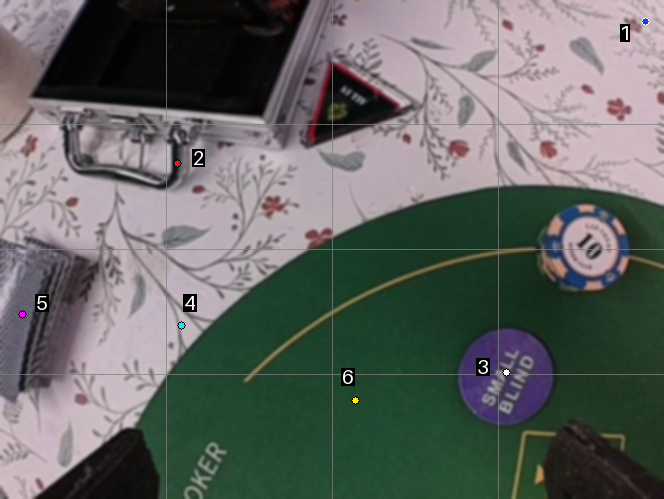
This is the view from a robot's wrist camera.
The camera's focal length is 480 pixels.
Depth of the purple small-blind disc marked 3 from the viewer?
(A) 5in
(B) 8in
B
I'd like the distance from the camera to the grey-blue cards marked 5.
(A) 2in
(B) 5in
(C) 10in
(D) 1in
C
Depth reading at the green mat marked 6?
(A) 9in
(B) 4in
A
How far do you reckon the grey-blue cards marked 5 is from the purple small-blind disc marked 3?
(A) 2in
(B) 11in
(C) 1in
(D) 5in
B
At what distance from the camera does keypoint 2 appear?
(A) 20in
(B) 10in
B
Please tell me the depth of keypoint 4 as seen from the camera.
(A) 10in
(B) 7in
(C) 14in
A
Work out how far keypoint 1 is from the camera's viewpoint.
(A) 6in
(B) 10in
B
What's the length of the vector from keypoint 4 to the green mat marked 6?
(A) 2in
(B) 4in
B
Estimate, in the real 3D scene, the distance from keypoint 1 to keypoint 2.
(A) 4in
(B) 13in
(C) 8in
B
